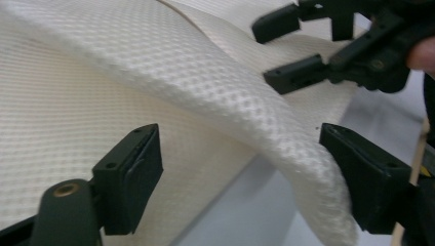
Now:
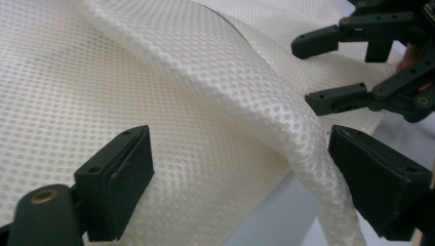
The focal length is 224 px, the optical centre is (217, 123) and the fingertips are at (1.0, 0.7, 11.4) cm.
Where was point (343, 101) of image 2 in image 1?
[301, 76]
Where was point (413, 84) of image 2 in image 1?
[370, 50]
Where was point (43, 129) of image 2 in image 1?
out of view
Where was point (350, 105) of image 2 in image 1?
[308, 78]
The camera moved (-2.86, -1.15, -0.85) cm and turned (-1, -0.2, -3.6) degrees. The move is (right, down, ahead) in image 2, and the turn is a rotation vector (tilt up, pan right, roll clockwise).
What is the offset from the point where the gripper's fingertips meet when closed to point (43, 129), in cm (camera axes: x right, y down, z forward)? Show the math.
In image 1: out of view, so can't triangulate
Estimated depth ≈ 12.3 cm
Right of the camera ≈ -9.7 cm
Down from the camera ≈ 0.4 cm
From the fingertips = (right, down, depth) - fingertips = (-9.7, 0.4, 12.3) - (1.0, 0.7, 11.4) = (-10.7, -0.3, 0.9) cm
Would the fingertips close on that exact spot? no
